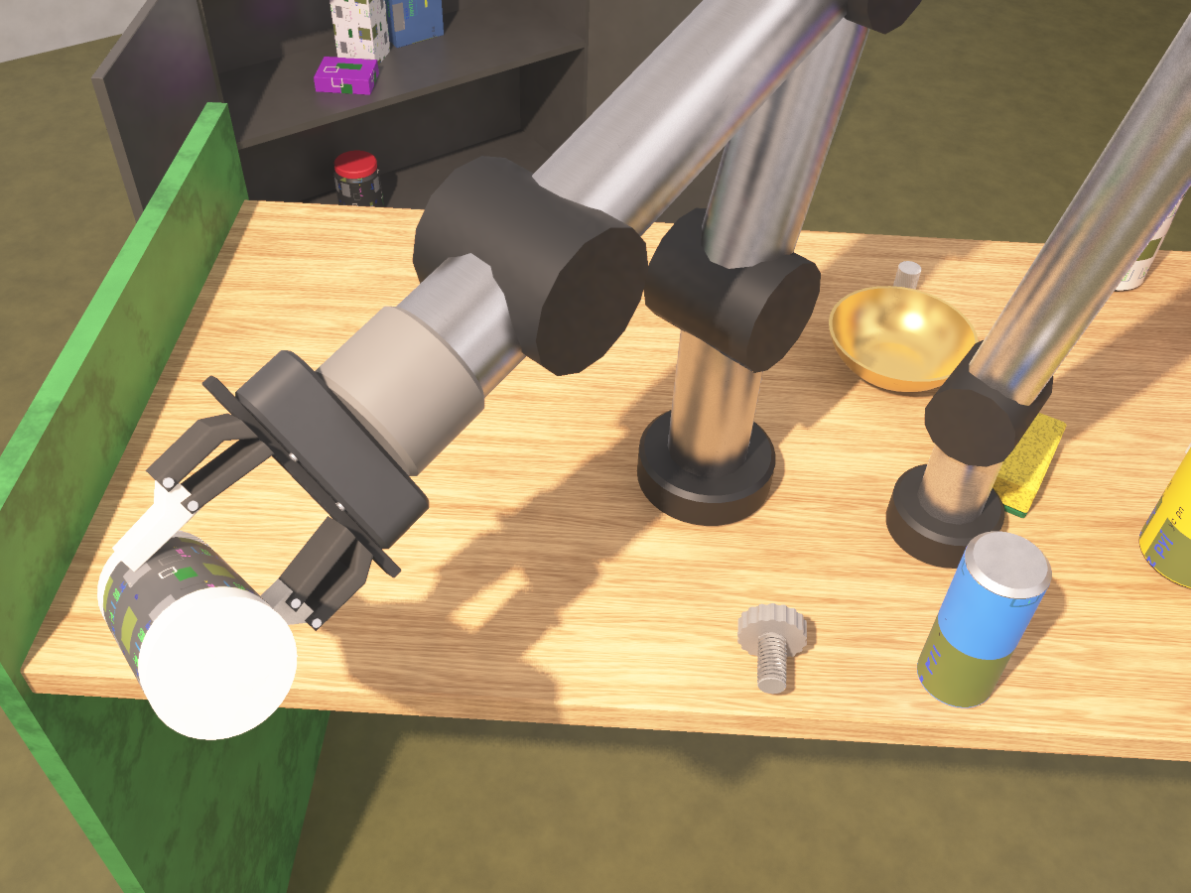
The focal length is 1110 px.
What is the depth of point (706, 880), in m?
1.519
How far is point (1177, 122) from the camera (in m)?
0.578
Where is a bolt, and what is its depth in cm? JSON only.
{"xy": [772, 641], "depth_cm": 76.2}
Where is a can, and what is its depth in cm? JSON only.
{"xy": [983, 618], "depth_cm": 69.4}
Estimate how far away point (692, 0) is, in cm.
188.0
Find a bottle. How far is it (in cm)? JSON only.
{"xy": [198, 639], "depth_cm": 43.1}
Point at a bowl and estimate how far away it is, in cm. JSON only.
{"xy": [900, 337], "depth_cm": 103.7}
